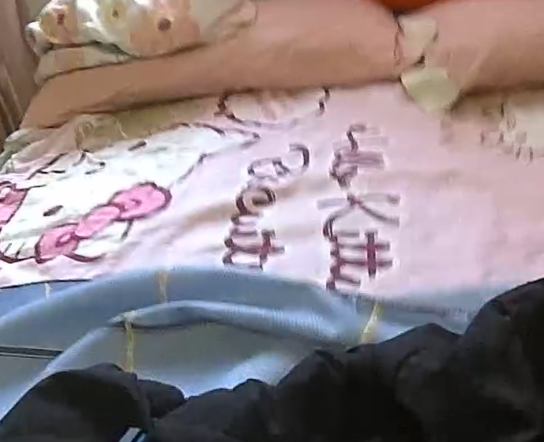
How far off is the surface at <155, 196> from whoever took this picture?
The camera sees the surface at <155, 196> at a depth of 51.4 cm.
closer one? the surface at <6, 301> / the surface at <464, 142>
Between the surface at <6, 301> and the surface at <464, 142>, the one more in the foreground is the surface at <6, 301>.
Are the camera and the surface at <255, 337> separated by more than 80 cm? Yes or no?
no
